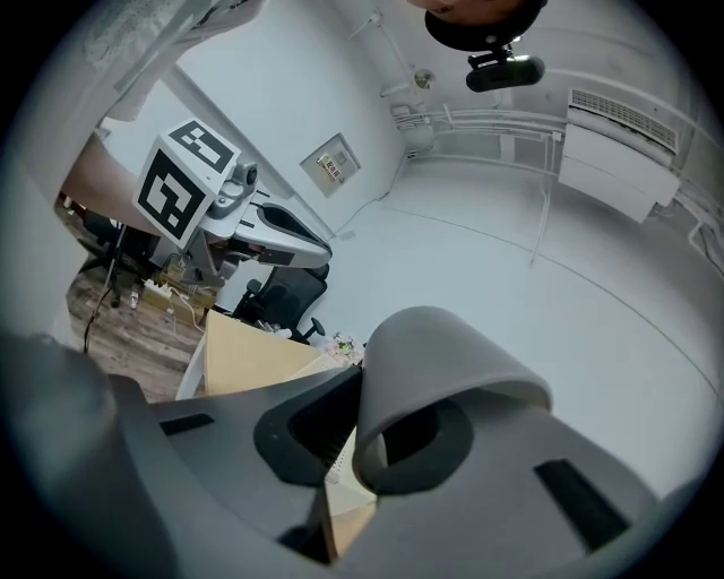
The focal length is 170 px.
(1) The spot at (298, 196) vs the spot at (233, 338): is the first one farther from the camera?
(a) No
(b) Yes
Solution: (b)
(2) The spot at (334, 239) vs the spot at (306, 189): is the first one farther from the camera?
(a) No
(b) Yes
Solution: (b)
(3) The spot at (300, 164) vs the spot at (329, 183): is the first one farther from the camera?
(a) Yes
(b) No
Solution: (b)
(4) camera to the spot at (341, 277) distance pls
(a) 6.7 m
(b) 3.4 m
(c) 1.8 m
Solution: (c)
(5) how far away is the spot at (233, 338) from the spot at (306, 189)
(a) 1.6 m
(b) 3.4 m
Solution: (a)
